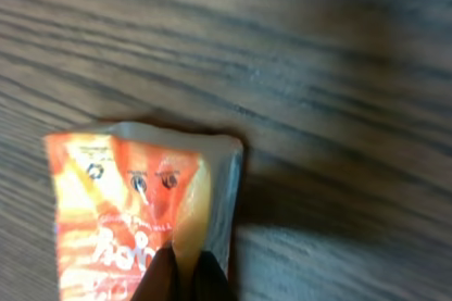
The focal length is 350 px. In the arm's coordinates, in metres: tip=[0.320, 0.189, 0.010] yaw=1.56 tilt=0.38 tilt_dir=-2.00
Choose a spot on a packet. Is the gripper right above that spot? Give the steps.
Packet: pixel (146, 178)
Where the gripper would land: (189, 268)
Offset right in the picture ≈ -0.014 m
Offset up in the picture ≈ 0.022 m
Picture right, in the arm's axes = (cos(yaw), sin(yaw)) = (cos(1.56), sin(1.56)) = (0.011, 1.000)
Picture up, in the arm's axes = (-sin(yaw), cos(yaw)) = (-1.000, 0.011)
Move = offset right × picture right + offset up × picture up = -0.014 × (0.011, 1.000) + 0.022 × (-1.000, 0.011) = (-0.022, -0.014) m
Goal = tip + move = (0.320, 0.189) + (-0.022, -0.014) = (0.298, 0.175) m
Distance to move = √((-0.022)² + (-0.014)²) = 0.026 m
Lined up (within 0.02 m)? 0.026 ≥ 0.02, so no
